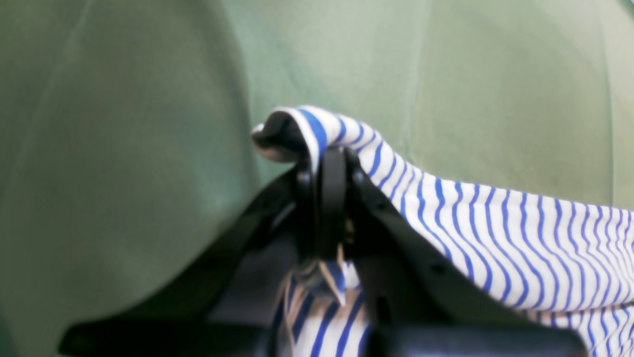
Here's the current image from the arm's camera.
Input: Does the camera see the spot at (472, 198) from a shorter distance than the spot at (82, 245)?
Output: No
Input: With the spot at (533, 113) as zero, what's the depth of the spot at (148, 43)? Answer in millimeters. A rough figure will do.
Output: -72 millimetres
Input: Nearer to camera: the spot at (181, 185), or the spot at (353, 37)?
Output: The spot at (181, 185)
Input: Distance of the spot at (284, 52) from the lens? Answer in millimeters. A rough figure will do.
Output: 207 millimetres
